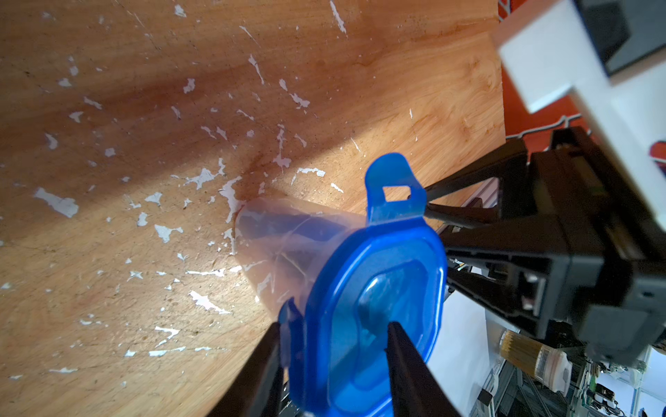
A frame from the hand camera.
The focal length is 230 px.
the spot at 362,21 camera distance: 0.248 m
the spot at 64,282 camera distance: 0.142 m
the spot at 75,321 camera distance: 0.147 m
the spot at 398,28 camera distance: 0.279 m
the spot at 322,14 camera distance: 0.220 m
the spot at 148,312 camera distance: 0.168 m
